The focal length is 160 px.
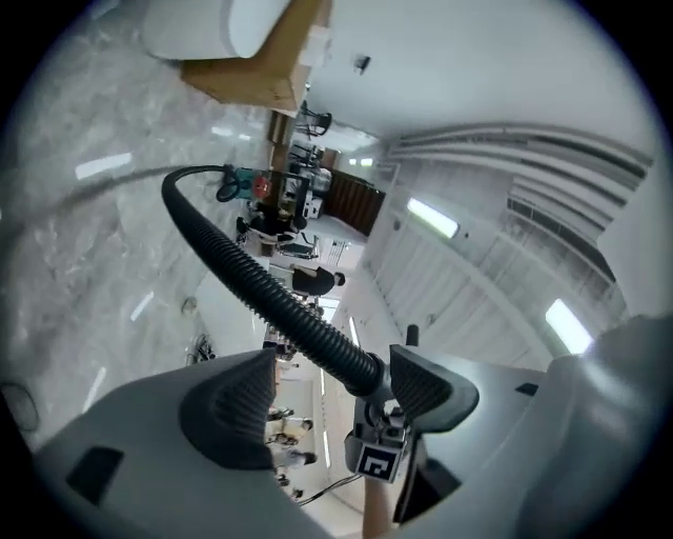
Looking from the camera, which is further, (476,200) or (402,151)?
(402,151)

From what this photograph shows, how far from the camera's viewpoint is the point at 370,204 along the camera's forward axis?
13.452 ft

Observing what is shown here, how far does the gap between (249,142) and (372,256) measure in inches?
141.13

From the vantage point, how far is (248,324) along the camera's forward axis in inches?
57.55

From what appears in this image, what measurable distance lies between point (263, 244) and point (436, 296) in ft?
12.321

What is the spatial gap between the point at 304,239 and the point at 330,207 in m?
1.727

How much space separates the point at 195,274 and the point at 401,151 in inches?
162.68

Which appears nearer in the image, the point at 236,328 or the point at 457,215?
the point at 236,328

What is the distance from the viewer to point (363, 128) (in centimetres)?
317.0

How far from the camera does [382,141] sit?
12.021ft

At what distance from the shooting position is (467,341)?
1.458 meters

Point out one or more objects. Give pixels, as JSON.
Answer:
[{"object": "hose", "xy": [243, 275]}]

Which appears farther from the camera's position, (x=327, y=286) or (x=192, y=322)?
(x=327, y=286)

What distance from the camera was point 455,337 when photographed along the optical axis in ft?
5.327

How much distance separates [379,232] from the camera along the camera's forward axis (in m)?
3.751

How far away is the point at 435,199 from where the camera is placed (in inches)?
85.74

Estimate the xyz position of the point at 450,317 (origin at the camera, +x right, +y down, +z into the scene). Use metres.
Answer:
(1.511, 0.595, 1.772)

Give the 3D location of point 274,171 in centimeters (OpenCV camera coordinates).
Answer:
(-116.2, -195.9, 267.8)
